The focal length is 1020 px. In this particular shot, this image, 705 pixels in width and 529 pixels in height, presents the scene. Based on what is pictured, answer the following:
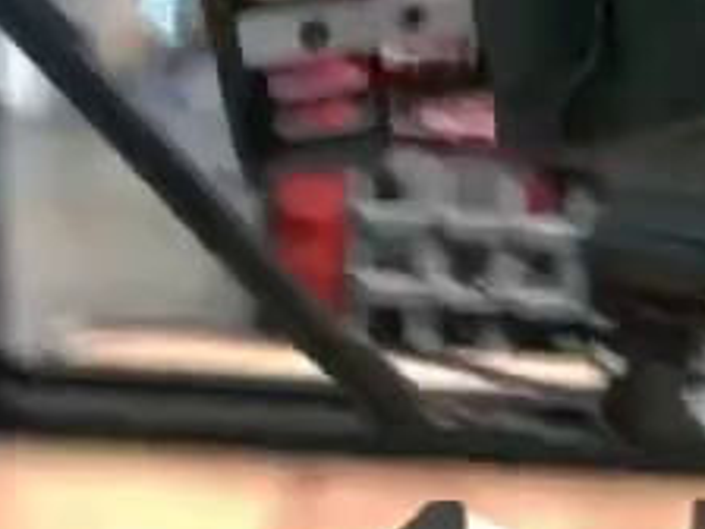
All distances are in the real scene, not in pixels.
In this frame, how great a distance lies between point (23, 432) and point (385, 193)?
1.711 metres

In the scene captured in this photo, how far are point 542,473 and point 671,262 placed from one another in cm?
12.9

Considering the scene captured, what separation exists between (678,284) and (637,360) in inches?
1.92

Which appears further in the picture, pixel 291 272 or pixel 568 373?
pixel 568 373

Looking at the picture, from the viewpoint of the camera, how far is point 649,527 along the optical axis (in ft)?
1.549

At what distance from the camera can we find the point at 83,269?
3.656m

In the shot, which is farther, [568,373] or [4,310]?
[568,373]

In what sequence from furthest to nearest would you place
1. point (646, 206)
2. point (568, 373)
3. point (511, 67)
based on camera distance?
1. point (568, 373)
2. point (646, 206)
3. point (511, 67)

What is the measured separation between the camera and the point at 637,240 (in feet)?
1.677

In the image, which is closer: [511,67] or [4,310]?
[511,67]

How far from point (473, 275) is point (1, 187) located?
1759 mm

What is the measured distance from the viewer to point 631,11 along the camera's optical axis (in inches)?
6.80

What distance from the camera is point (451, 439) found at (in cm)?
52.6

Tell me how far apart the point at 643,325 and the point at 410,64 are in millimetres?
353

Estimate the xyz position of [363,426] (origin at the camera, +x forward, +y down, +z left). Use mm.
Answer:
(530, 85, -7)

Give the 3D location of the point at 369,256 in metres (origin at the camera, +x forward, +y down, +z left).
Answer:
(2.243, -0.013, -0.045)

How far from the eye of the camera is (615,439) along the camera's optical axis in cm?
53.1

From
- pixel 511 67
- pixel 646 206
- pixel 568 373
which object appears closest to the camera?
pixel 511 67

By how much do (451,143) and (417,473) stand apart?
0.322 m

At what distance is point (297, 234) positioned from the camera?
2.461m

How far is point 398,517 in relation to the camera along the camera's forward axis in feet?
1.544

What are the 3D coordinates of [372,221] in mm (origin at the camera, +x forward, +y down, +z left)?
(2226, -87, -51)

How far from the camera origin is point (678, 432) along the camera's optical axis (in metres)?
0.531
